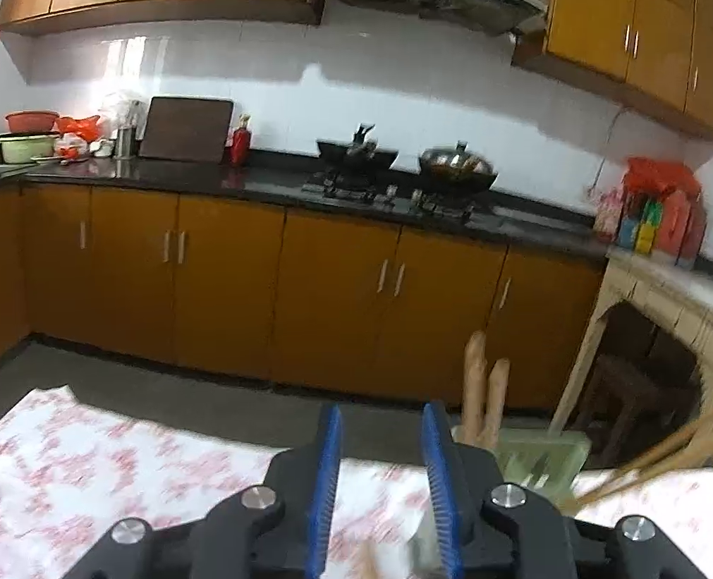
In this image, the depth of the surface at (84, 510) is roughly 0.32 meters.
The scene depth at the surface at (609, 124) is 1.80 meters.
The segment joining the surface at (481, 205) and the surface at (255, 270) has a length of 1.05 meters.
The camera sees the surface at (37, 369) at a depth of 1.42 meters.
The surface at (481, 205) is at a depth of 1.89 meters.
